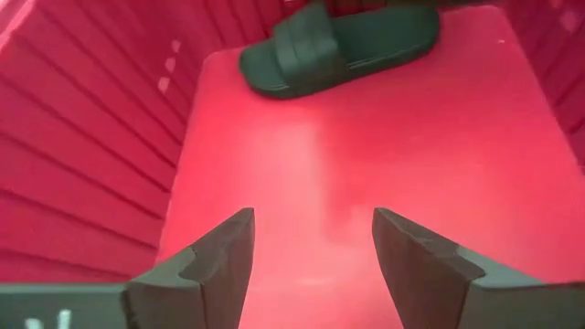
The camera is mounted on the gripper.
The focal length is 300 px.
Robot: what's my move to the dark slide @ column 337, row 46 in my own frame, on all axes? (Unit: cm) No need to be exact.
=> In the tool frame, the dark slide @ column 337, row 46 is offset from the fingertips by 4 centimeters right, 6 centimeters up and 22 centimeters forward.
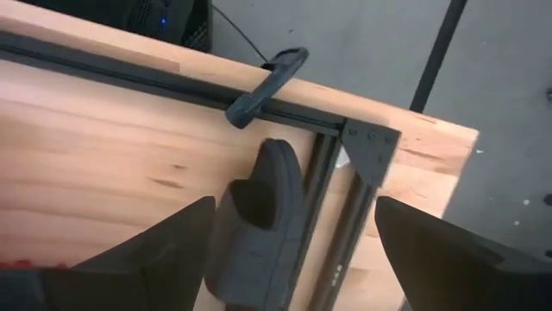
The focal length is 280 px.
Robot: what's my move to the dark frame rail @ column 353, row 222 in my own frame, on all axes? (Unit: cm) No need to be exact.
=> In the tool frame, the dark frame rail @ column 353, row 222 is offset from the fingertips by 7 centimeters right, 11 centimeters down and 16 centimeters forward.
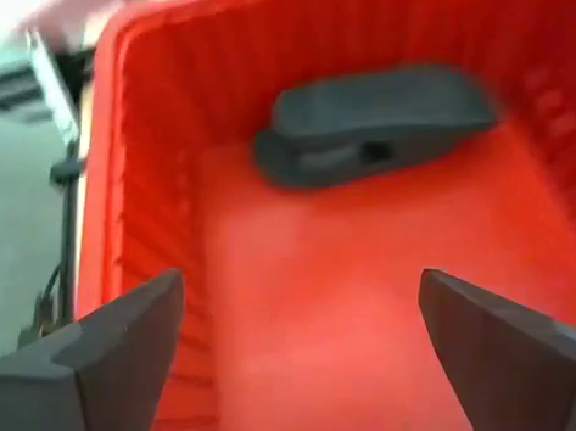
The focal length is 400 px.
Robot: what's my move to the black slide @ column 372, row 119 in my own frame, on all axes? (Unit: cm) No need to be exact.
=> In the tool frame, the black slide @ column 372, row 119 is offset from the fingertips by 9 centimeters right, 1 centimeter up and 30 centimeters forward.
